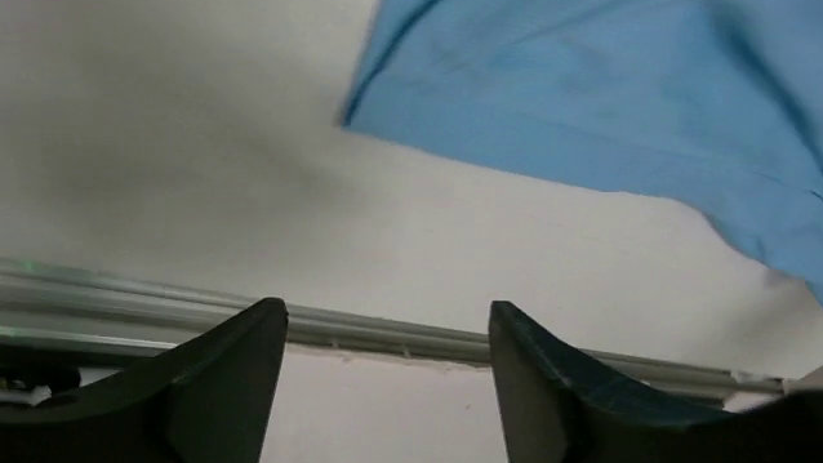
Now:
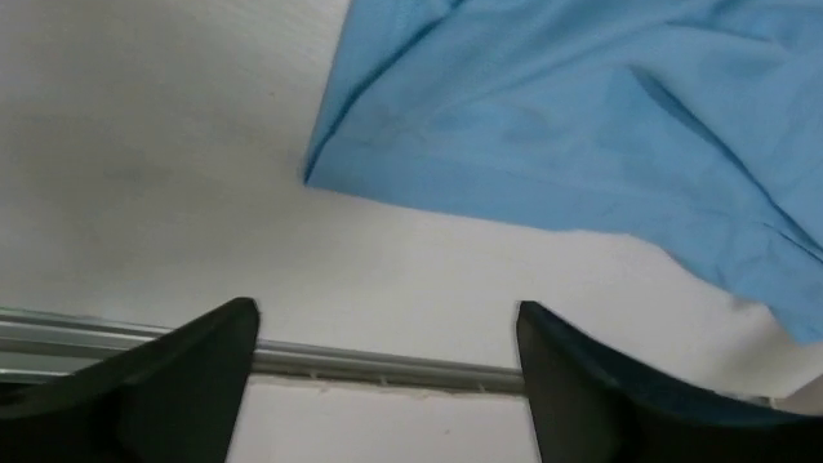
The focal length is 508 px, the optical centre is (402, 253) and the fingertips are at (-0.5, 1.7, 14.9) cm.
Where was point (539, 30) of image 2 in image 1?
out of view
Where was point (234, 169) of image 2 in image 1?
[267, 106]
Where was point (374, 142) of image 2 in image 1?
[422, 83]
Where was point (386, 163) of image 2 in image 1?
[431, 108]
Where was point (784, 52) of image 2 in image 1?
out of view
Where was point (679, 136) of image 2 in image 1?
[743, 88]
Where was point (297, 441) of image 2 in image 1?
[315, 413]
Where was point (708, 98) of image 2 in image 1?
[783, 44]
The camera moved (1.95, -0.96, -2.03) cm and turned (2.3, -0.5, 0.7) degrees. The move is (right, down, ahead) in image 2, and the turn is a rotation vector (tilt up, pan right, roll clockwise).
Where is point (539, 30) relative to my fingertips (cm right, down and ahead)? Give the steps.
In image 1: out of view, so can't triangulate
Depth by eye ≈ 19.1 cm
Right of the camera = (x − centre x) × depth / focal length = (539 − 402) × 19.1 / 508 = 5.2 cm
Down from the camera = (y − centre y) × depth / focal length = (30 − 253) × 19.1 / 508 = -8.4 cm
Offset = (right, down, depth) − fingertips = (5.2, -8.4, 19.1) − (-0.5, 1.7, 14.9) = (5.7, -10.1, 4.2) cm
Between the fingers? no
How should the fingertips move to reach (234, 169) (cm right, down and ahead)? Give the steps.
In image 1: (267, 106)
Lens distortion: small
With the camera's turn undone = (267, 106) rotated by (-2.3, 0.5, -0.7) degrees = (272, 130)
Parallax in y = 130 − 169 = -39 px
Pixels from centre = 130 − 253 = -123 px
Depth = (focal length × move down − pixels from centre × move ahead) / parallax = (508 × (-0.96) − (-123) × (-2.03)) / (-39) = (-487.68 − 249.69) / (-39) = -737.37 / (-39) = 18.9 cm
Right of the camera = (x − centre x) × depth / focal length = (234 − 402) × 18.9 / 508 = -6.3 cm
Down from the camera = (y − centre y) × depth / focal length = (169 − 253) × 18.9 / 508 = -3.1 cm
Offset = (right, down, depth) − fingertips = (-6.3, -3.1, 18.9) − (-0.5, 1.7, 14.9) = (-5.8, -4.8, 4.0) cm
Between the fingers? no
